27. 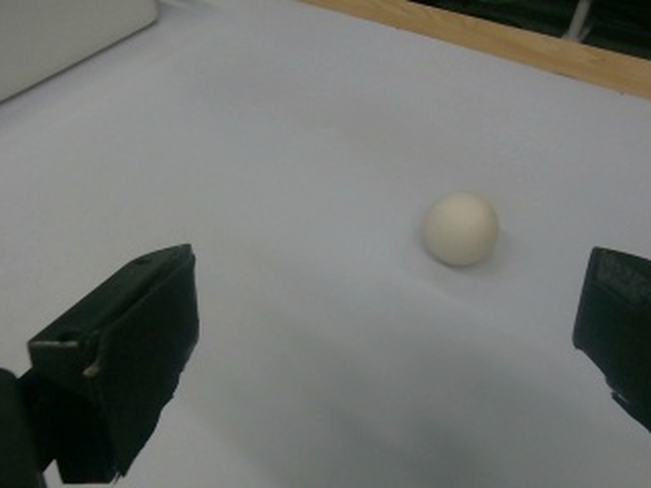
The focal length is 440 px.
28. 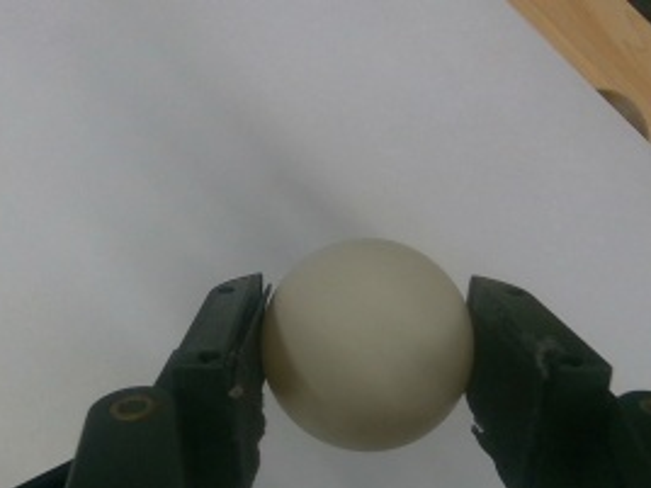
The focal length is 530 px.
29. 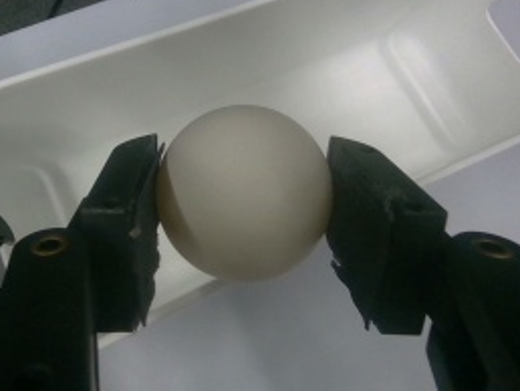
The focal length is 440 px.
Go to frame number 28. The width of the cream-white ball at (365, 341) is 0.036 metres.
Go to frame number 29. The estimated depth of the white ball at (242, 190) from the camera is 0.086 metres.
